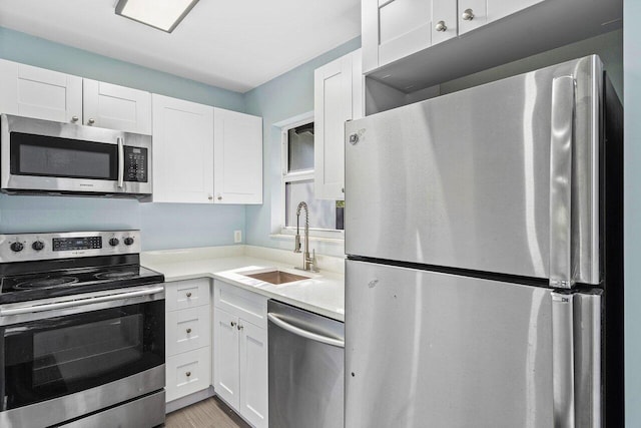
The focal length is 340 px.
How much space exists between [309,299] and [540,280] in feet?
3.35

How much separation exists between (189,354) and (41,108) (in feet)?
5.68

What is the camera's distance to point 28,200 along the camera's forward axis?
2154 mm

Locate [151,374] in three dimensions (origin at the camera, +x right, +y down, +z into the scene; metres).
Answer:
(-1.01, 0.96, 2.04)

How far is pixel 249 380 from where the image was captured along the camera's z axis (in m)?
1.97

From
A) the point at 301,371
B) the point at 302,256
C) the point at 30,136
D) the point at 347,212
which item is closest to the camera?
the point at 347,212

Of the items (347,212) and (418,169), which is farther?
(347,212)

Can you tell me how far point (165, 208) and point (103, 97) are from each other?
906mm

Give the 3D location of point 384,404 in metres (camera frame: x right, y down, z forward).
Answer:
(0.20, 0.60, 1.08)

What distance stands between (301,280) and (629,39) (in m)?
1.83

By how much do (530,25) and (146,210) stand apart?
8.52 ft

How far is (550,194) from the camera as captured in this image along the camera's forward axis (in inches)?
29.2

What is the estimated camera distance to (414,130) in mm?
1006

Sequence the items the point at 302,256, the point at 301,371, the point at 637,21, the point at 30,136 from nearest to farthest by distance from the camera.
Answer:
the point at 637,21 → the point at 301,371 → the point at 30,136 → the point at 302,256

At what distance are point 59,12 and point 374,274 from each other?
2261 mm

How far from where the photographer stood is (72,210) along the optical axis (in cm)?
230

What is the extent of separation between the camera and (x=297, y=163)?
2887 millimetres

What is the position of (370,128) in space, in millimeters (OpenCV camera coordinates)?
(164, -282, 1131)

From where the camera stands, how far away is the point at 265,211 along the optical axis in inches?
117

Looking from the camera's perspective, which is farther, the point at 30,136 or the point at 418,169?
the point at 30,136

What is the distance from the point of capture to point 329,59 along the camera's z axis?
7.74 feet

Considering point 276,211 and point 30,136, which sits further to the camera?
point 276,211

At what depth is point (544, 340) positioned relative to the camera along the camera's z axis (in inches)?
29.6
